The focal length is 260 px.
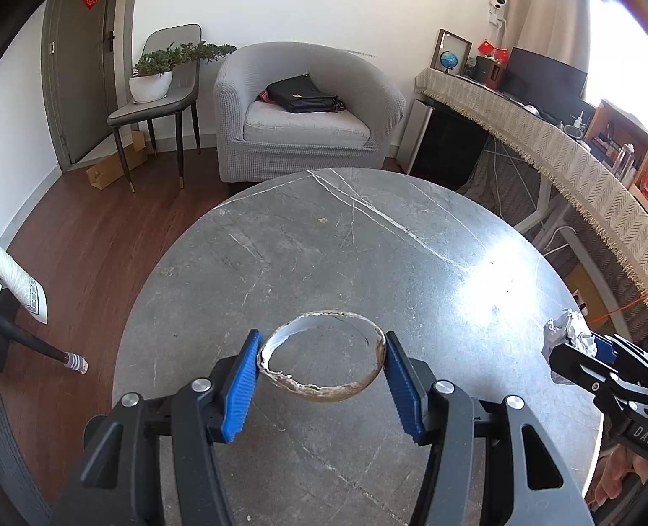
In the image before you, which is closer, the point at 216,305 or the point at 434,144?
the point at 216,305

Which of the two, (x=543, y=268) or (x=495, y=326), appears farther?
(x=543, y=268)

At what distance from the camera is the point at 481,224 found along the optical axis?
0.929 ft

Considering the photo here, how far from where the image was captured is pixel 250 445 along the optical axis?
0.10 m

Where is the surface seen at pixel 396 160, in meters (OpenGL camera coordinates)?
(0.482, 0.686, -1.574)

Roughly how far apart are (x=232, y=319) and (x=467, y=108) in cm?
131.7

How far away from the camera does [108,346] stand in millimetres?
544

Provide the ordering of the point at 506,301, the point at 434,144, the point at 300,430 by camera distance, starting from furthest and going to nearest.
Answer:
the point at 434,144 > the point at 506,301 > the point at 300,430

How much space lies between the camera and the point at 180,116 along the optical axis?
2.789 ft

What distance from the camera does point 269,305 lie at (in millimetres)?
165

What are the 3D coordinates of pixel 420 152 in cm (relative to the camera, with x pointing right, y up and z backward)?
(56.4, 64.9, -133.2)

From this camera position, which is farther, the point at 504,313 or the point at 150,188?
the point at 150,188

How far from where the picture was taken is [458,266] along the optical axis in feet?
0.72

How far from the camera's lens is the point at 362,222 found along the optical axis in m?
0.24

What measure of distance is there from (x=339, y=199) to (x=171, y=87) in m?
1.35

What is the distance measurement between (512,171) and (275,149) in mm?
1299

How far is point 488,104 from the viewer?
2.565ft

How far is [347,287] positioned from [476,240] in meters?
0.18

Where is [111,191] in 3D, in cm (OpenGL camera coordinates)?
(-115.9, 40.3, -101.2)

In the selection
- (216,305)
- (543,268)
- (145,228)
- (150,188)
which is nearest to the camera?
(216,305)

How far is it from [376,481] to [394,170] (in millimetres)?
1586

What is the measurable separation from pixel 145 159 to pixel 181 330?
5.343ft

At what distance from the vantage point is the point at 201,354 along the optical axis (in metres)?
0.13
